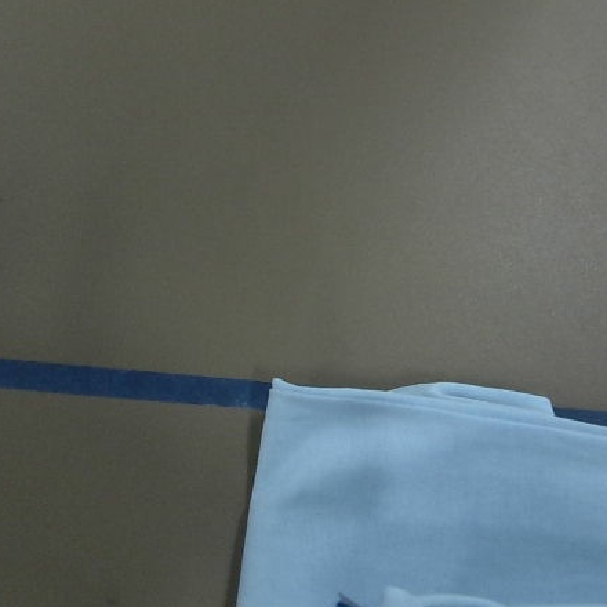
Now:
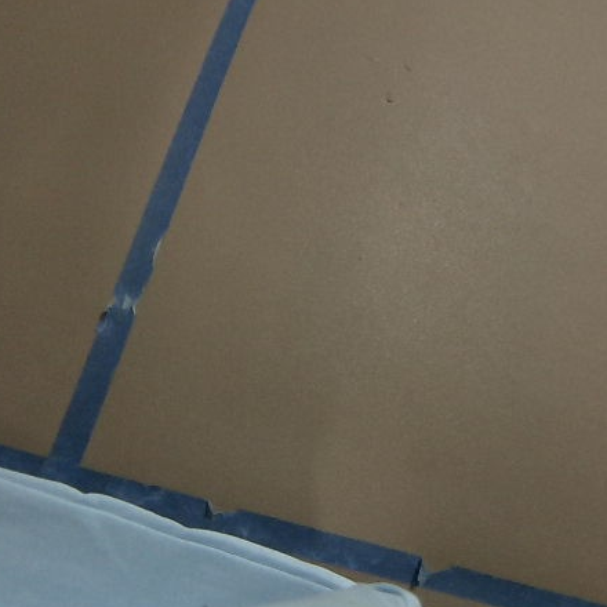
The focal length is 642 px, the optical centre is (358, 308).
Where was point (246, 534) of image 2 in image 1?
out of view
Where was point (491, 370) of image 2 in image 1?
out of view
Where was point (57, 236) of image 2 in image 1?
[606, 237]
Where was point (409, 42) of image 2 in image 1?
out of view
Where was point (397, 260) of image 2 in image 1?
out of view
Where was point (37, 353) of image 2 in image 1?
out of view
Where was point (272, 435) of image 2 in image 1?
out of view
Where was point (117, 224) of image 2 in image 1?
out of view
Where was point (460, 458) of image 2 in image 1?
out of view
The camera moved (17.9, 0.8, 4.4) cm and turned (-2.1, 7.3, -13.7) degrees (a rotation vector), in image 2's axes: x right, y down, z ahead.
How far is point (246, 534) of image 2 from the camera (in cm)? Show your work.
Match in image 1: out of view, so can't triangulate
Depth ≈ 21.6 cm
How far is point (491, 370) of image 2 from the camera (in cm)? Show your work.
Match in image 1: out of view, so can't triangulate
Depth ≈ 26.2 cm
